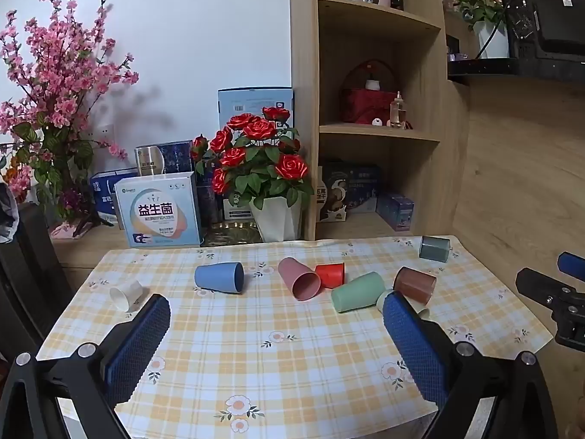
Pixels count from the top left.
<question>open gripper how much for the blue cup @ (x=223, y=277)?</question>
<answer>6.3 centimeters wide.</answer>
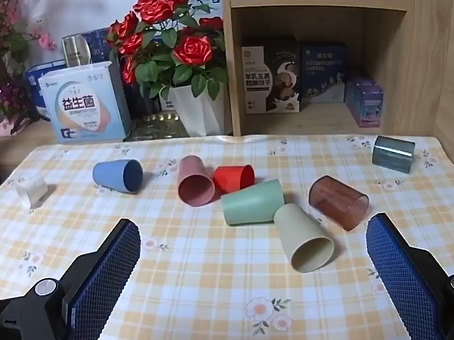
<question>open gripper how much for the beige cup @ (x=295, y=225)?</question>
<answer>6.4 centimeters wide.</answer>
